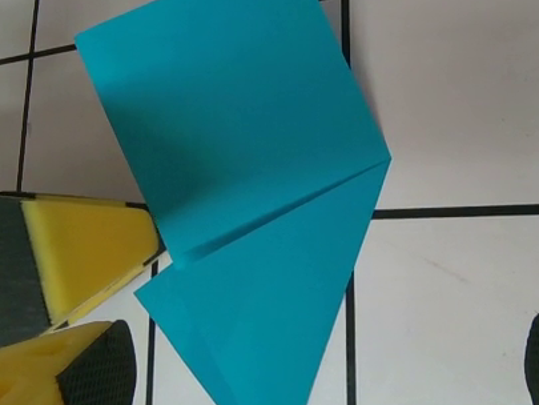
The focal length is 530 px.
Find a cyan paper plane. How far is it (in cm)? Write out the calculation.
Location: (246, 131)
Edges: (170, 253), (388, 164)
Size in pixels = sqrt((388 - 170)**2 + (253 - 164)**2) = 235 px
Actual size ~ 9.6 cm
Depth = focal length * actual size / size in pixels = 530 * 9.6 / 235 = 21.7 cm
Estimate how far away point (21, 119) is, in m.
0.307
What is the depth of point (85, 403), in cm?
7.7
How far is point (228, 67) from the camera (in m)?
0.224
